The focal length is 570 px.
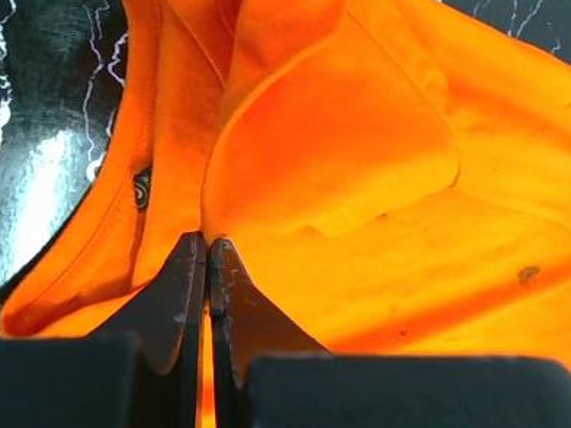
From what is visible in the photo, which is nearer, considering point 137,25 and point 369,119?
point 137,25

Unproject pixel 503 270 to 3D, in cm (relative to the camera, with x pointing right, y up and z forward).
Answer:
(13.5, -3.5, 37.6)

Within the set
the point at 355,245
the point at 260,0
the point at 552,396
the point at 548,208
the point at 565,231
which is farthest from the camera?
the point at 565,231

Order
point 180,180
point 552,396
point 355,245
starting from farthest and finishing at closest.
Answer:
point 355,245
point 180,180
point 552,396

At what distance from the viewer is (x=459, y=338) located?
368 millimetres

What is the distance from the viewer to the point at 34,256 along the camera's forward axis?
22.9 cm

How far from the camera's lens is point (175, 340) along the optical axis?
3.08 inches

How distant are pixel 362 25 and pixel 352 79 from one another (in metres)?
0.027

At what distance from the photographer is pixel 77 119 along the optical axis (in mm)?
217

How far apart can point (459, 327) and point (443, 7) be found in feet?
0.632

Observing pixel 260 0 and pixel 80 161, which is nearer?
pixel 260 0

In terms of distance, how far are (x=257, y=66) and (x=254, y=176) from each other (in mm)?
44

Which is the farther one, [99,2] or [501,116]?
[501,116]

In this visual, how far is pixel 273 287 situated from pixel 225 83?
12.6cm

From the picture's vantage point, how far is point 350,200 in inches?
9.61

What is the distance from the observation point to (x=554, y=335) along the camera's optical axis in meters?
0.432

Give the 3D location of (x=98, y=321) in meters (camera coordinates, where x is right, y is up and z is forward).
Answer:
(-0.081, -0.047, 0.241)

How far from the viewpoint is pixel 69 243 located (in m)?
0.231

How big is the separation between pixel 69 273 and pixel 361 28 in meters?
0.161

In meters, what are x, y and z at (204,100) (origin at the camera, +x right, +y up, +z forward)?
(-0.032, 0.044, 0.218)

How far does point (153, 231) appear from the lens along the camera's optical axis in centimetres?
23.7

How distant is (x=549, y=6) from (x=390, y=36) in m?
0.124

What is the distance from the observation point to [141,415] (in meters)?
0.041
